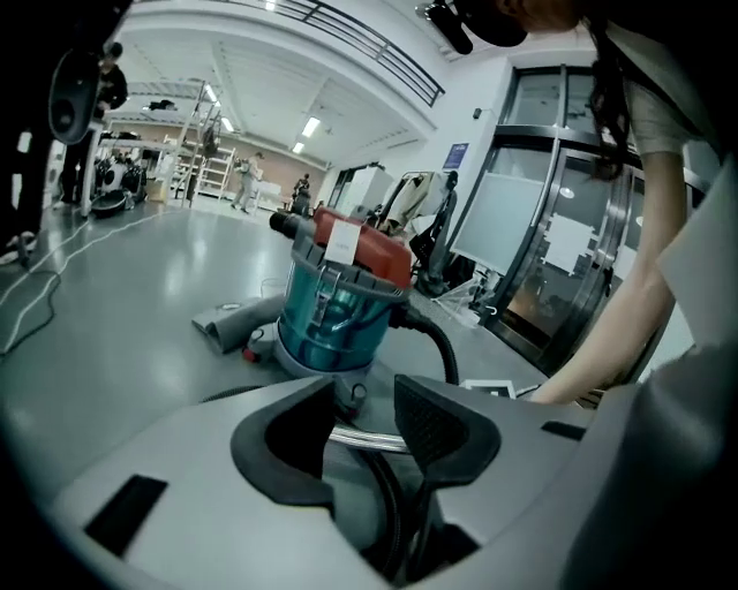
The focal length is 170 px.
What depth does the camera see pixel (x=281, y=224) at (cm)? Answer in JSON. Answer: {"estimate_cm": 39.1}
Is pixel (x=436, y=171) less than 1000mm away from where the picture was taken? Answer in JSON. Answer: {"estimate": false}
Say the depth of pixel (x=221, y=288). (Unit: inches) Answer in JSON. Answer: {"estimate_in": 27.2}
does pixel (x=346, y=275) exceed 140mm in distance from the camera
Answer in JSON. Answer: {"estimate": true}
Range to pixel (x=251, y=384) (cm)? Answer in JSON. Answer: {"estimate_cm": 39.0}
